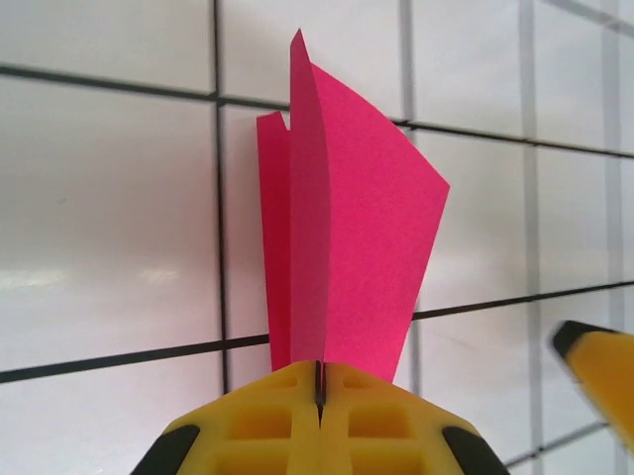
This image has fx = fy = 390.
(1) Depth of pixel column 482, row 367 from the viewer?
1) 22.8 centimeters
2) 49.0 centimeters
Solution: 1
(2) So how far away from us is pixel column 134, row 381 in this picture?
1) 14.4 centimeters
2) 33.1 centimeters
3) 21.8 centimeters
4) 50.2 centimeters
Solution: 1
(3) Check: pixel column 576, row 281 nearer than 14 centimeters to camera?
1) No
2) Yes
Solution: 1
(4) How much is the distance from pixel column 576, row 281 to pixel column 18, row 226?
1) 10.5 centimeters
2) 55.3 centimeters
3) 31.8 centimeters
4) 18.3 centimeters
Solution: 3
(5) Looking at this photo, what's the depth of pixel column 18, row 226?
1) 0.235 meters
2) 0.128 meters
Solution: 2
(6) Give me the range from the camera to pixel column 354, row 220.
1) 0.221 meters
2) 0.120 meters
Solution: 2
